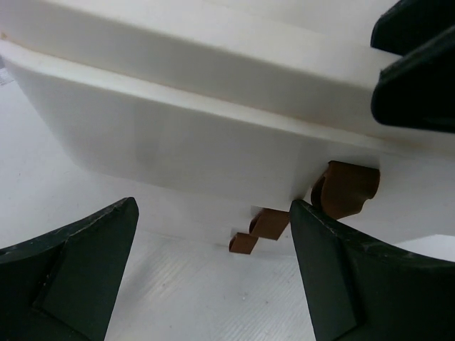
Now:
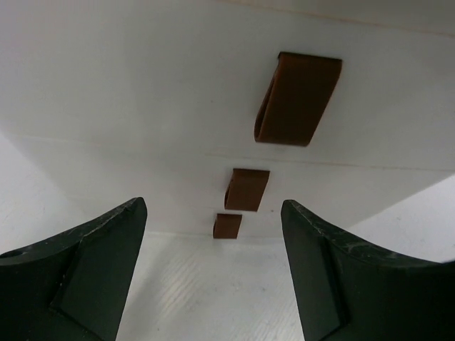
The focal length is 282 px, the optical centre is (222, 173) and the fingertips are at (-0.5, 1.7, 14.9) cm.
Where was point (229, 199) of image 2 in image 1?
[255, 228]
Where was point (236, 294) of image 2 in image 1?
[242, 303]
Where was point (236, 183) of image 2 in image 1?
[264, 218]
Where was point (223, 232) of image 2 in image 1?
[240, 248]
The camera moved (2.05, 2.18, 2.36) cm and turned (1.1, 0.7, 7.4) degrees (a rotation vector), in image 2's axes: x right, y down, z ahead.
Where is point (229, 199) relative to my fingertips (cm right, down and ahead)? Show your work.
In image 1: (255, 228)
Lens distortion: small
Corrected for the turn = (255, 228) rotated by (-1.1, -0.7, -7.4) degrees = (259, 229)
Disparity in x = 259 - 229 = 30 px
Pixels from centre = 259 - 222 = 37 px
Depth = (focal length · move right - pixels from centre · move ahead) / disparity = (282 · 2.05 - 37 · 2.36) / 30 = (578.1 - 87.32) / 30 = 490.78 / 30 = 16.4 cm
Right of the camera = (x - centre x) · depth / focal length = (229 - 222) · 16.4 / 282 = 0.4 cm
Down from the camera = (y - centre y) · depth / focal length = (199 - 173) · 16.4 / 282 = 1.5 cm
From the fingertips = (right, down, depth) - fingertips = (0.4, 1.5, 16.4) - (-0.5, 1.7, 14.9) = (0.9, -0.2, 1.5) cm
If I closed now, would that point be between the fingertips? maybe
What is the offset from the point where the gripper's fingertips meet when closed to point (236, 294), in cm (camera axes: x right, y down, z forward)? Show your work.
In image 1: (242, 303)
Lens distortion: small
Corrected for the turn = (242, 303) rotated by (-1.1, -0.7, -7.4) degrees = (256, 306)
Disparity in x = 256 - 236 = 20 px
Pixels from centre = 256 - 222 = 34 px
Depth = (focal length · move right - pixels from centre · move ahead) / disparity = (282 · 2.05 - 34 · 2.36) / 20 = (578.1 - 80.24) / 20 = 497.86 / 20 = 24.9 cm
Right of the camera = (x - centre x) · depth / focal length = (236 - 222) · 24.9 / 282 = 1.2 cm
Down from the camera = (y - centre y) · depth / focal length = (294 - 173) · 24.9 / 282 = 10.7 cm
From the fingertips = (right, down, depth) - fingertips = (1.2, 10.7, 24.9) - (-0.5, 1.7, 14.9) = (1.7, 9.0, 10.0) cm
If I closed now, would that point be between the fingertips? no
